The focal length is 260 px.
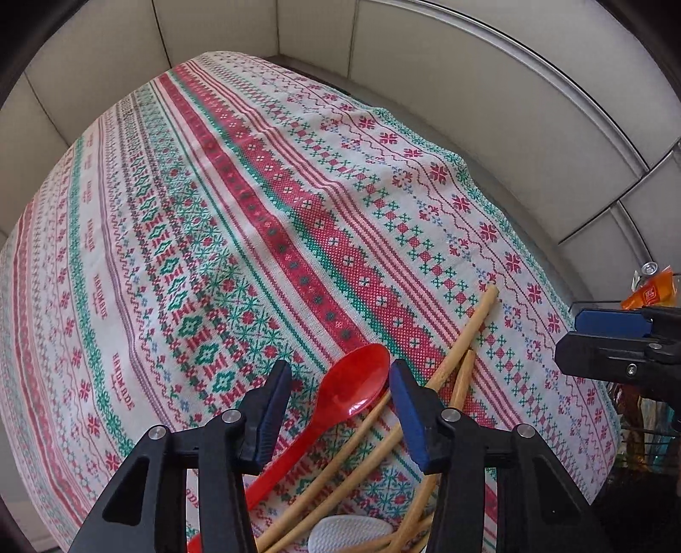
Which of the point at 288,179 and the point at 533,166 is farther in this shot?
the point at 533,166

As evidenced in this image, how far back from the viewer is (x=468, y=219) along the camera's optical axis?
0.165 metres

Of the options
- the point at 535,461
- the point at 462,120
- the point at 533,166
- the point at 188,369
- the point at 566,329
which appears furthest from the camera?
the point at 462,120

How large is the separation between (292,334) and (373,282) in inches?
2.11

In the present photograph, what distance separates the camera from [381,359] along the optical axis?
12.9cm

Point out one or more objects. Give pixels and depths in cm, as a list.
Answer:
- patterned red-and-green tablecloth (264, 221): 14.7 cm

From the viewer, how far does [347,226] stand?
15.4cm

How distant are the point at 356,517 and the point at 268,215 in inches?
7.29

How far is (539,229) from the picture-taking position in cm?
49.0

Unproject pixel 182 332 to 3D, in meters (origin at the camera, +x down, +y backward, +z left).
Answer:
(0.018, -0.125, 0.088)

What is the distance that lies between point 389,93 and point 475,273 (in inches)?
26.17

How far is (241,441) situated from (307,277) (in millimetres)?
94

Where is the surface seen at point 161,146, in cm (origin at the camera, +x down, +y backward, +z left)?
(-14.5, -17.4, 17.2)

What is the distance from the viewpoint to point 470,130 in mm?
457

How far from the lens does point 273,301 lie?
5.48 inches

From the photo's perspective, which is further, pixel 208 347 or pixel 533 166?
pixel 533 166

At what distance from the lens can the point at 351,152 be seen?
17.9cm

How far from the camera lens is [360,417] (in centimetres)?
12.7
